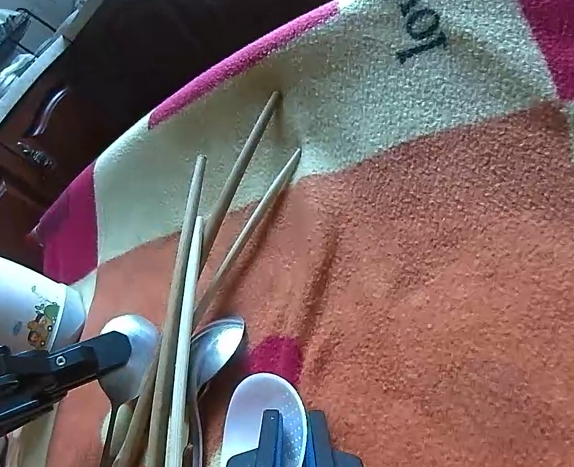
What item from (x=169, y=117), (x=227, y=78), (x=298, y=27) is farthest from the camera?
(x=169, y=117)

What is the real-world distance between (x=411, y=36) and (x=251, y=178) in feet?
0.364

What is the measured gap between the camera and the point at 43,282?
278mm

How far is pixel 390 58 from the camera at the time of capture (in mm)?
156

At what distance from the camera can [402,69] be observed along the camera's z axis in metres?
0.152

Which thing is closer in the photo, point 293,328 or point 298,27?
point 293,328

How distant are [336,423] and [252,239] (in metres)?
0.102

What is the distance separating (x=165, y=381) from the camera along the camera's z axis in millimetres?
143

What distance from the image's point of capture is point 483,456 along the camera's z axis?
0.258ft

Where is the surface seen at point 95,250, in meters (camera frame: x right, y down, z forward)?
(-0.171, 0.008, 0.313)

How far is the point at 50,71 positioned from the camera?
861mm

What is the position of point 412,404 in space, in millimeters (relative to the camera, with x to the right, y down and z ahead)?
(38, 49, 100)

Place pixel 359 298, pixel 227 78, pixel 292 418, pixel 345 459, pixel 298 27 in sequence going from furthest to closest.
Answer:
pixel 227 78 > pixel 298 27 > pixel 359 298 > pixel 292 418 > pixel 345 459

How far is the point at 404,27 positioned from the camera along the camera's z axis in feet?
0.496

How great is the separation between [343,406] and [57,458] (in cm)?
24.1

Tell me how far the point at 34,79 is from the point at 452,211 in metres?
1.089

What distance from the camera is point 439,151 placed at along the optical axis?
0.138 m

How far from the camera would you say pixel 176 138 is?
9.61 inches

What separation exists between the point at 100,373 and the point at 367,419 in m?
0.141

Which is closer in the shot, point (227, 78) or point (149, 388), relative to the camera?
point (149, 388)

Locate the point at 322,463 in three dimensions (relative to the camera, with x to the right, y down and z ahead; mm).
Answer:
(9, 55, 80)

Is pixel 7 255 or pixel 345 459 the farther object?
pixel 7 255

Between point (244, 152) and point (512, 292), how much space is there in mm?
143
